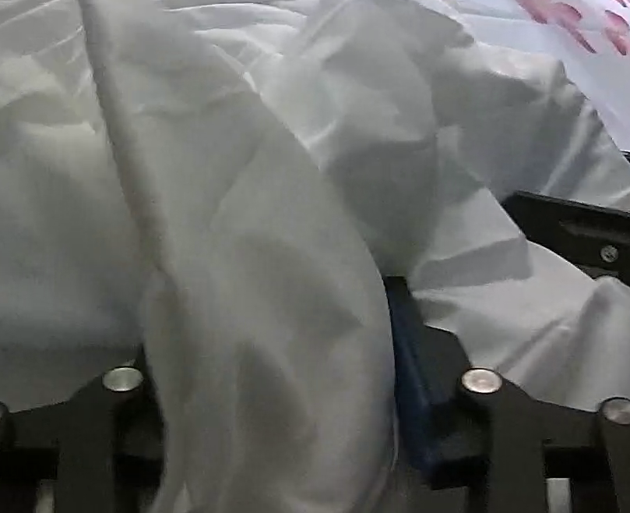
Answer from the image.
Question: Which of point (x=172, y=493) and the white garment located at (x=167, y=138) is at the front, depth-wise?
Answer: Point (x=172, y=493)

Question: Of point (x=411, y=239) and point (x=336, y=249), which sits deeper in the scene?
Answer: Point (x=411, y=239)

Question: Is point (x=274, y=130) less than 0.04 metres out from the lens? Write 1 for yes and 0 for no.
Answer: 0

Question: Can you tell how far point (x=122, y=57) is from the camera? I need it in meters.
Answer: 0.097 metres

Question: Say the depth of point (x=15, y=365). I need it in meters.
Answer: 0.100 metres

